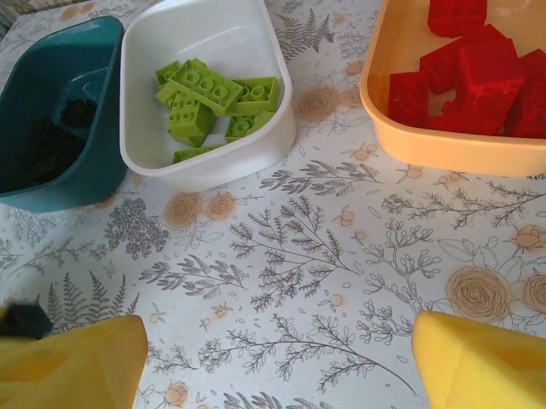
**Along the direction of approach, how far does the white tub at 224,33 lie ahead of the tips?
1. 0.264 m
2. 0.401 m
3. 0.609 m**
2

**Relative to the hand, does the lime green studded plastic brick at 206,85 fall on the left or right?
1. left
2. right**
1

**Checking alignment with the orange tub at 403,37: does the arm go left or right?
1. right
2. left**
1

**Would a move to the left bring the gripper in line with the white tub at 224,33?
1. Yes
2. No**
1

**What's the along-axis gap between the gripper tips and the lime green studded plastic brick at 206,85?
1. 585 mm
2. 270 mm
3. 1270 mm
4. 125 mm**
2

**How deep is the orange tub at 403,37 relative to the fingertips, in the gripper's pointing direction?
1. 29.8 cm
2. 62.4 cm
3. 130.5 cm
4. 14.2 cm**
1

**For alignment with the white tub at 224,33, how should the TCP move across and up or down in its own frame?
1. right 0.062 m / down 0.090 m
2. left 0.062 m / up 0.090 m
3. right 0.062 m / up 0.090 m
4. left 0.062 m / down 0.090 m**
2

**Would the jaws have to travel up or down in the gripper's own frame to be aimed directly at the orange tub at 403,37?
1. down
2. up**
2

